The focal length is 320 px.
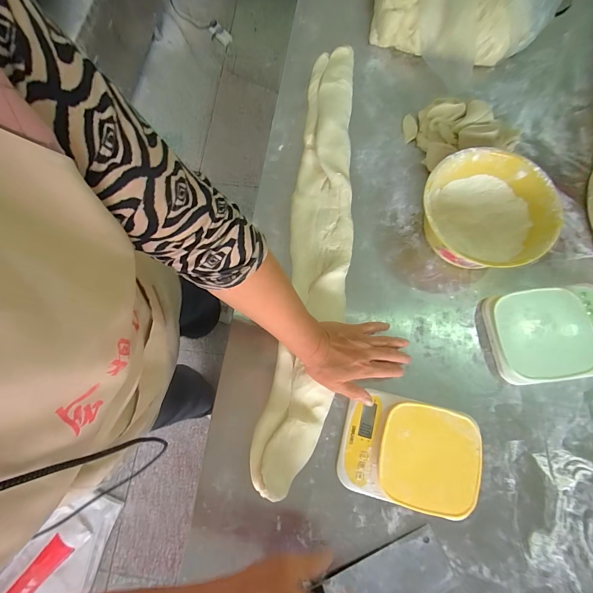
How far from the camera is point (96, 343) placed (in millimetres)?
200

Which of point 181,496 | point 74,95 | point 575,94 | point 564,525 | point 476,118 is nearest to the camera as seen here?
point 74,95

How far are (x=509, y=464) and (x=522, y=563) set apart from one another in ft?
0.419

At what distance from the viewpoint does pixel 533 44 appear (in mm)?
696

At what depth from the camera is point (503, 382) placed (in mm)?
530

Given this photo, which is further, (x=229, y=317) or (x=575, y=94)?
(x=229, y=317)

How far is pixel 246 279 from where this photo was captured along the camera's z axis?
345mm

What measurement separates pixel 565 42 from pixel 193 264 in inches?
37.02

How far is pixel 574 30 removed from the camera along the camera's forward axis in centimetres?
71.7

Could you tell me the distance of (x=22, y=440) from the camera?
0.190 metres

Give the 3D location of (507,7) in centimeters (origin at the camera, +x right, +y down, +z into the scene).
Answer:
(40.0, -54.9, 61.5)

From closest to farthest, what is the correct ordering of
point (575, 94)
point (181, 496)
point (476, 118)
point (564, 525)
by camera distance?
point (564, 525) < point (476, 118) < point (575, 94) < point (181, 496)

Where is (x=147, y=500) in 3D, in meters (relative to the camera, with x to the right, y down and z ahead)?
(-0.549, 0.750, 1.190)

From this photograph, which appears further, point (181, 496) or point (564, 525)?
point (181, 496)

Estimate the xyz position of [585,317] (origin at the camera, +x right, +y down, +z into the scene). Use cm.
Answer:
(46.8, 3.3, 52.4)

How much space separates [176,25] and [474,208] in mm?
1982

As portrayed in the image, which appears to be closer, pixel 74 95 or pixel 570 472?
pixel 74 95

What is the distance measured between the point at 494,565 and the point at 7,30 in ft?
2.373

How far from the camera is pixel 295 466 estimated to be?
1.533 feet

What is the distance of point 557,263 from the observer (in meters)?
0.573

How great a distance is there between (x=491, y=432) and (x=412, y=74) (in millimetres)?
719

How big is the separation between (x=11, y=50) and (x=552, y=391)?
2.331 feet

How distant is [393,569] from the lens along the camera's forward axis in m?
0.457
